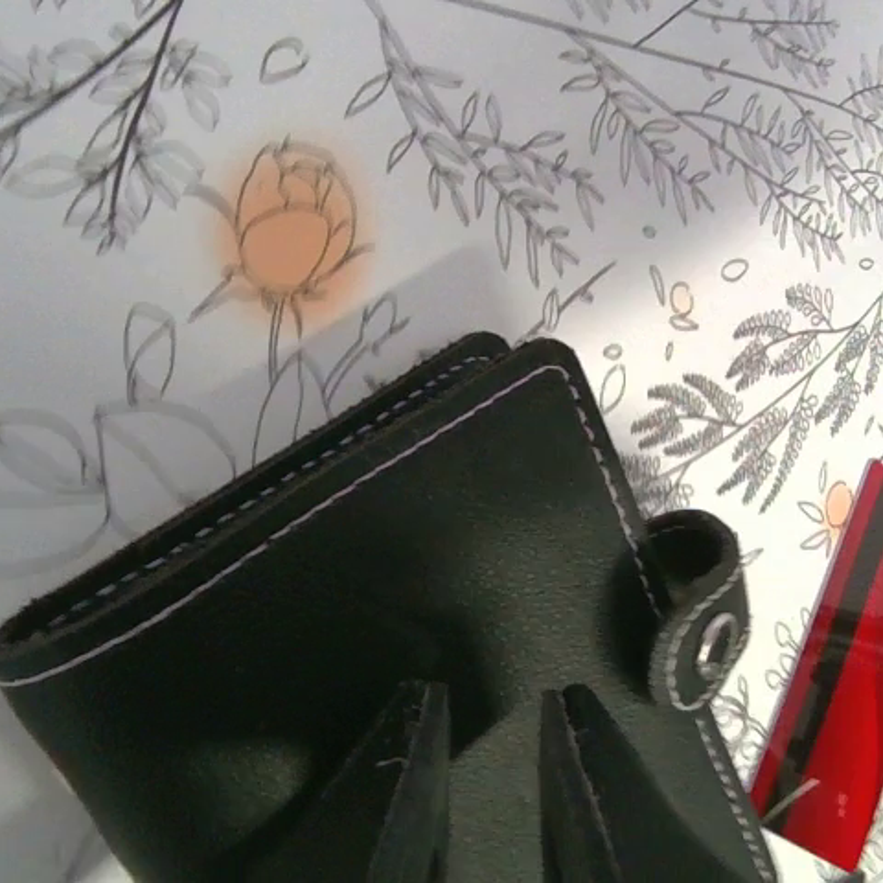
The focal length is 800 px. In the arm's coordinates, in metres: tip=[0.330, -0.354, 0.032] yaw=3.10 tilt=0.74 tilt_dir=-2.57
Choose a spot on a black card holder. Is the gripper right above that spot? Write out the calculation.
Black card holder: at (431, 550)
Going straight down, the gripper lands at: (468, 712)
Error right in the image ~ -0.005 m
Error up in the image ~ 0.022 m
Image right, in the arm's axes = (cos(yaw), sin(yaw)) = (cos(3.10), sin(3.10)) = (-0.999, 0.042)
Image up, in the arm's axes = (-sin(yaw), cos(yaw)) = (-0.042, -0.999)
Move = error right * image right + error up * image up = -0.005 * (-0.999, 0.042) + 0.022 * (-0.042, -0.999) = (0.004, -0.022) m
Target = tip + move = (0.330, -0.354) + (0.004, -0.022) = (0.334, -0.376) m
Length of the move = sqrt(0.004**2 + (-0.022)**2) = 0.022 m
Lined up (within 0.02 m)? 0.022 >= 0.02, so no
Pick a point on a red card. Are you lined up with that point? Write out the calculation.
Red card: at (837, 725)
Going straight down, the gripper lands at: (468, 712)
Error right in the image ~ 0.114 m
Error up in the image ~ -0.034 m
Image right, in the arm's axes = (cos(yaw), sin(yaw)) = (cos(3.10), sin(3.10)) = (-0.999, 0.042)
Image up, in the arm's axes = (-sin(yaw), cos(yaw)) = (-0.042, -0.999)
Move = error right * image right + error up * image up = 0.114 * (-0.999, 0.042) + (-0.034) * (-0.042, -0.999) = (-0.112, 0.039) m
Target = tip + move = (0.330, -0.354) + (-0.112, 0.039) = (0.218, -0.315) m
Length of the move = sqrt((-0.112)**2 + 0.039**2) = 0.119 m
Lined up (within 0.02 m)? 0.119 >= 0.02, so no
